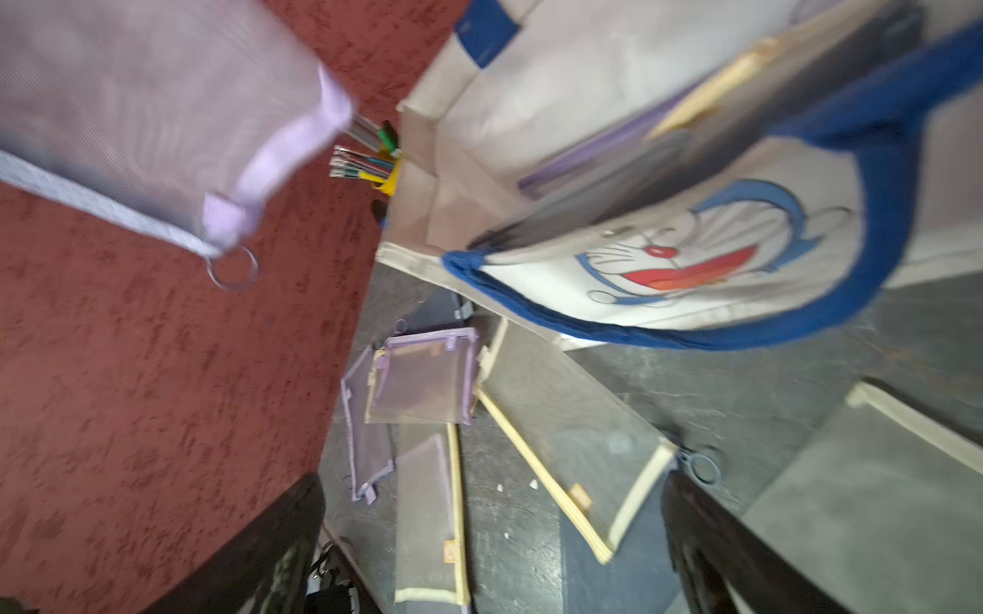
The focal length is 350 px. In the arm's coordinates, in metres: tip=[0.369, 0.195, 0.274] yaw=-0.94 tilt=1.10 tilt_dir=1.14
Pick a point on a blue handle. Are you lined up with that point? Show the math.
Blue handle: at (877, 212)
Spot straight below the gripper: (718, 481)
Gap right in the image ≈ 0.105 m
Gap up in the image ≈ 0.082 m
Image right, in the arm's axes = (cos(yaw), sin(yaw)) = (cos(-0.94), sin(-0.94)) = (0.590, -0.808)
Image up, in the arm's axes = (-sin(yaw), cos(yaw)) = (0.808, 0.590)
Move = gap right × image right + gap up × image up = 0.105 × (0.590, -0.808) + 0.082 × (0.808, 0.590) = (0.128, -0.036) m
New position = tip + move = (0.369, 0.195) + (0.128, -0.036) = (0.497, 0.159) m
Distance to move = √(0.128² + (-0.036)²) = 0.133 m
Lined up (within 0.02 m)? 0.133 ≥ 0.02, so no
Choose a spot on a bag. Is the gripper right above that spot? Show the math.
Bag: at (532, 133)
Spot straight below the gripper: (718, 481)
Gap right in the image ≈ -0.052 m
Gap up in the image ≈ 0.267 m
Image right, in the arm's axes = (cos(yaw), sin(yaw)) = (cos(-0.94), sin(-0.94)) = (0.590, -0.808)
Image up, in the arm's axes = (-sin(yaw), cos(yaw)) = (0.808, 0.590)
Move = gap right × image right + gap up × image up = -0.052 × (0.590, -0.808) + 0.267 × (0.808, 0.590) = (0.185, 0.200) m
New position = tip + move = (0.369, 0.195) + (0.185, 0.200) = (0.554, 0.395) m
Distance to move = √(0.185² + 0.200²) = 0.272 m
Lined up (within 0.02 m)? 0.272 ≥ 0.02, so no
